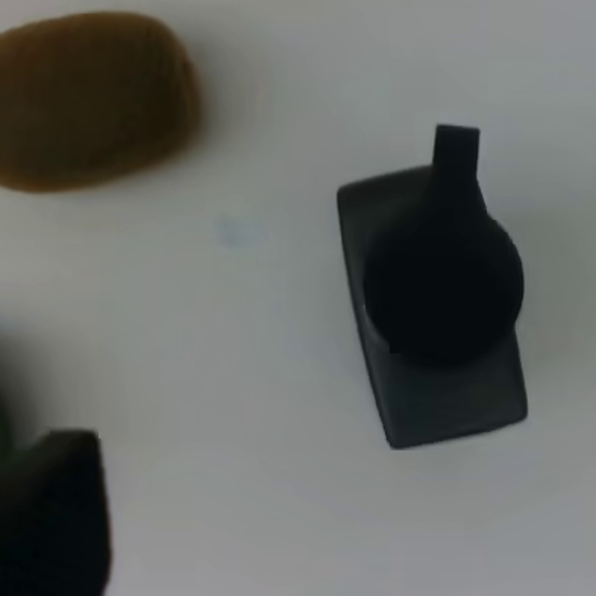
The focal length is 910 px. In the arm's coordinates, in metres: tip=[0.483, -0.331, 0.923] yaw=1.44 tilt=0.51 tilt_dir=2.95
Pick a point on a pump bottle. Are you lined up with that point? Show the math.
Pump bottle: pixel (428, 308)
Spot straight below the gripper: (396, 419)
Error right in the picture: about 0.005 m
Error up in the picture: about 0.024 m
Picture right, in the arm's axes = (cos(yaw), sin(yaw)) = (cos(1.44), sin(1.44)) = (0.130, 0.991)
Picture up, in the arm's axes = (-sin(yaw), cos(yaw)) = (-0.991, 0.130)
Move = error right * picture right + error up * picture up = 0.005 * (0.130, 0.991) + 0.024 * (-0.991, 0.130) = (-0.023, 0.008) m
New position = tip + move = (0.483, -0.331) + (-0.023, 0.008) = (0.460, -0.323) m
Distance to move = sqrt((-0.023)^2 + 0.008^2) = 0.024 m
Lined up (within 0.02 m)? 0.024 >= 0.02, so no
